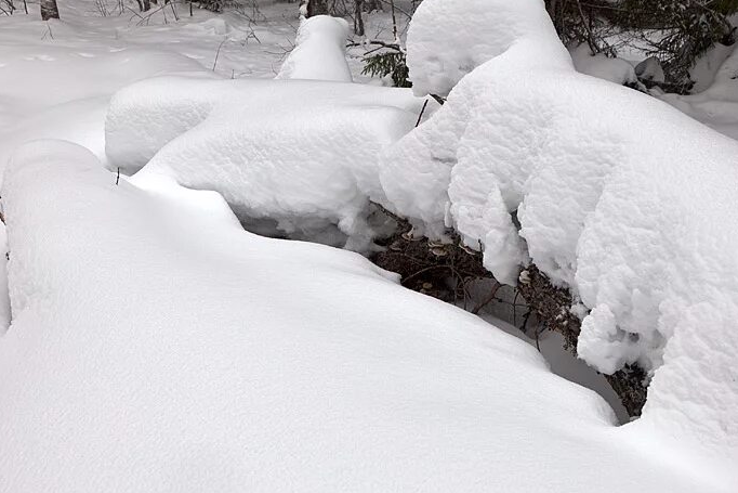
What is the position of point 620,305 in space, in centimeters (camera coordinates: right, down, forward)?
(104, 24, 241)

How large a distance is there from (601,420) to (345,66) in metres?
5.41

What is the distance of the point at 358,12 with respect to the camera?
10.8 m

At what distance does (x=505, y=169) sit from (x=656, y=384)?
148cm

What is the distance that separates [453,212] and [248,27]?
1245 centimetres

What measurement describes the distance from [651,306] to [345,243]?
2.58 meters

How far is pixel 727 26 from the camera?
20.7 ft

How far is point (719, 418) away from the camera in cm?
186

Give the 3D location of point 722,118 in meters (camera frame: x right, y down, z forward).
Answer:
(3.53, -1.27, 5.74)

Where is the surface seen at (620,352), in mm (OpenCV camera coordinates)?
(1068, 449, 2472)

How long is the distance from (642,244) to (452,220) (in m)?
1.42

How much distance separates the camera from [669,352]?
207 cm

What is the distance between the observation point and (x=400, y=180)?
12.3 ft

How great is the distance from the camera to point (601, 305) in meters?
2.48

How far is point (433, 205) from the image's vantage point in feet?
12.2

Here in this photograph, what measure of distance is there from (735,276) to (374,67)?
5539mm

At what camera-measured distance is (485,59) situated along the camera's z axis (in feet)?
12.2

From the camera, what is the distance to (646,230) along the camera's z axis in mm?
2302
